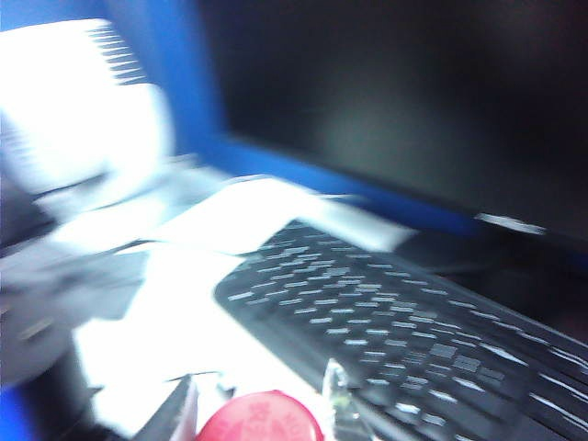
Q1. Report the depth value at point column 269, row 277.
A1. About 42.0cm

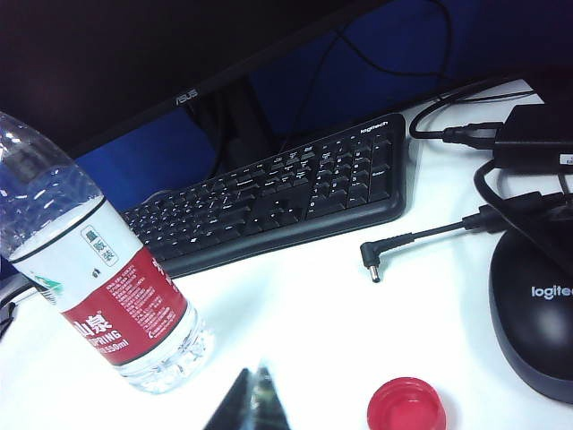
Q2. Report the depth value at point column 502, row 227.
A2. About 25.8cm

